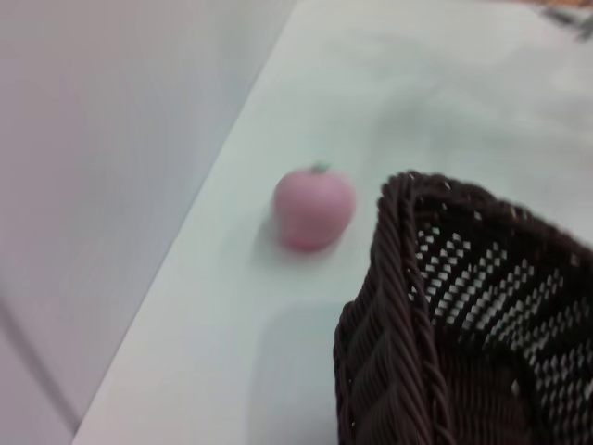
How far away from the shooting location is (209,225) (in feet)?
1.498

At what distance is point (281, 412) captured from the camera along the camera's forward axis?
35.6 cm

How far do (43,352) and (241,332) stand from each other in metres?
0.135

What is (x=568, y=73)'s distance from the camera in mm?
637

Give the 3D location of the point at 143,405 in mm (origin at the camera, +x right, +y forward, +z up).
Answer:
(-92, 357, -114)

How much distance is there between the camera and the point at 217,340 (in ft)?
1.274

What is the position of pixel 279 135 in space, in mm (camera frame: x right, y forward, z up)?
(-10, 538, 85)

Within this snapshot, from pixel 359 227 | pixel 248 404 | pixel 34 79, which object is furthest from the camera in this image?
pixel 359 227

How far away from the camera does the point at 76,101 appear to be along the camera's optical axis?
0.294 meters

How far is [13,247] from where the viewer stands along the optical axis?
26.1 cm

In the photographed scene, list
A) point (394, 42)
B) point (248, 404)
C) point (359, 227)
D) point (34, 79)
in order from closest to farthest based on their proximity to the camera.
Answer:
1. point (34, 79)
2. point (248, 404)
3. point (359, 227)
4. point (394, 42)

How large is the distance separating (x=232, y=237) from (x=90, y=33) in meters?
0.193

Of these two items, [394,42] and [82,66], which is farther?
[394,42]

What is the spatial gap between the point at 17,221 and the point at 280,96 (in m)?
0.365

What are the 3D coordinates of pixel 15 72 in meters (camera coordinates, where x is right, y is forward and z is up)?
(-0.119, 0.248, 0.066)

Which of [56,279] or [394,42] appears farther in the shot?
[394,42]

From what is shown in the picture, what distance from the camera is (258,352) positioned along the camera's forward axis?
0.383 m

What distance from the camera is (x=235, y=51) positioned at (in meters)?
0.528

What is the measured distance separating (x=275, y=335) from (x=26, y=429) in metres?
0.162

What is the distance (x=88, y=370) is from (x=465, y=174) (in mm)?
361

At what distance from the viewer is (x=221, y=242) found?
445 millimetres

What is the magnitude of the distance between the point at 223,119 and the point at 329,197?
15.5 centimetres

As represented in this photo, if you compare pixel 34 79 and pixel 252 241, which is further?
pixel 252 241
